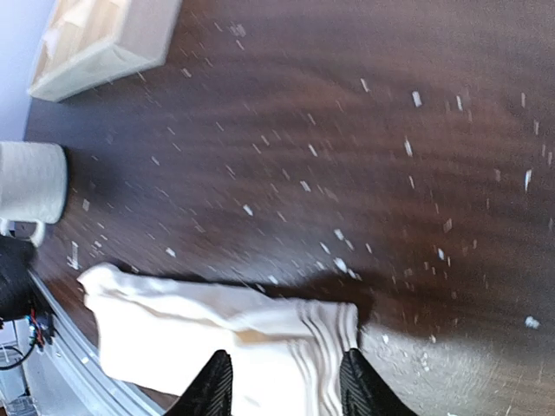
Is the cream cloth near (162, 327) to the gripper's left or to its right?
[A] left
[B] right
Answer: A
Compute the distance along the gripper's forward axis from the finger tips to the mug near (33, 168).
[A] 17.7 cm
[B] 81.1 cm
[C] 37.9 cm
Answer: A
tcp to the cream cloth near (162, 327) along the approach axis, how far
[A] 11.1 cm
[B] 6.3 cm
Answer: B
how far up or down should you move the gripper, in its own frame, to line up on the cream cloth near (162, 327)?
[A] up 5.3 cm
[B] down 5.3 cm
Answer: B
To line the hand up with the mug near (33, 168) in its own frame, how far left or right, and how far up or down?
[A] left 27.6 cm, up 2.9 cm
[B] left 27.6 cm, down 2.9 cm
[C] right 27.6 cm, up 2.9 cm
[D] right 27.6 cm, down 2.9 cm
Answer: A
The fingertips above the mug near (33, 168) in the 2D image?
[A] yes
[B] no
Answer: B
